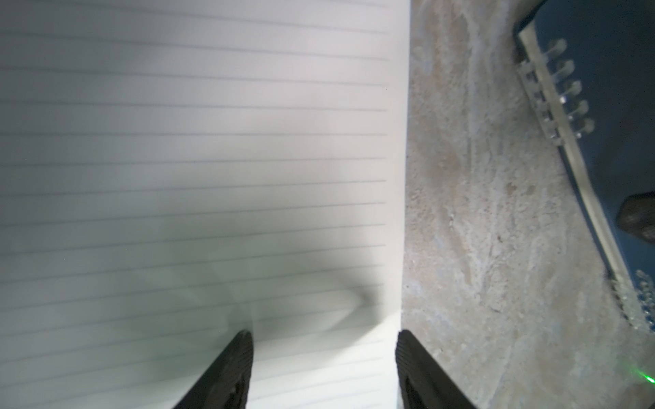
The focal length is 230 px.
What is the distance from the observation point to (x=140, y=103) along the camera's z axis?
7.9 centimetres

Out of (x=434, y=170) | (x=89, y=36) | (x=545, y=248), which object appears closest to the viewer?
(x=89, y=36)

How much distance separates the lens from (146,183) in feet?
0.28

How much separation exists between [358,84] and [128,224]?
3.99 inches

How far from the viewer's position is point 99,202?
82 mm

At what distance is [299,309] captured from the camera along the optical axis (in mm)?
107

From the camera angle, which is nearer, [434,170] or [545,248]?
[434,170]

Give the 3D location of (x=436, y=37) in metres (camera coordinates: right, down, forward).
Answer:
(0.048, -0.067, 0.097)

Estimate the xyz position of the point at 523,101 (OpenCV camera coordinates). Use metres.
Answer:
(0.098, -0.049, 0.112)

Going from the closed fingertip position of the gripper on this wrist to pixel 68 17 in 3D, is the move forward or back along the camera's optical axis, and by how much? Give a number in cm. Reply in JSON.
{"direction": "back", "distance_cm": 2.3}

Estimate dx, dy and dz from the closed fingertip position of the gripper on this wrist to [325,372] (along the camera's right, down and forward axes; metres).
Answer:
(0.001, 0.027, 0.020)

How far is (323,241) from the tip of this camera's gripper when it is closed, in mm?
37

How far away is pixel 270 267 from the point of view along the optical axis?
0.328 ft

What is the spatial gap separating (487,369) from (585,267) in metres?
0.09

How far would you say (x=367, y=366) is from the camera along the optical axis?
0.12 meters

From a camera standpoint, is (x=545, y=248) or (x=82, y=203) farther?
(x=545, y=248)

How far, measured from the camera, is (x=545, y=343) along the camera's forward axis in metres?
0.15

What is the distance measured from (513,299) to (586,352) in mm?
81

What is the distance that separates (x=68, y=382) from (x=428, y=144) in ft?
0.57

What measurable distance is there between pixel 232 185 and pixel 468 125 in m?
0.11

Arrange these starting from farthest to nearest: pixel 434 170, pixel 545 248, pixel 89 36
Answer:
pixel 545 248 > pixel 434 170 > pixel 89 36

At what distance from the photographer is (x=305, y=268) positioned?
0.339 ft

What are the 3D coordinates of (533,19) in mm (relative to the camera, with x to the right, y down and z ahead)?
(95, -80, 104)

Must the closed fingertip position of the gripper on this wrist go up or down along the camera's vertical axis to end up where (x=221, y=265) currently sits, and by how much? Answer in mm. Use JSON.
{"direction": "up", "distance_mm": 28}

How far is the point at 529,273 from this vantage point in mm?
133

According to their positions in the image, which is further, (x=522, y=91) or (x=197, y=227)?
(x=522, y=91)
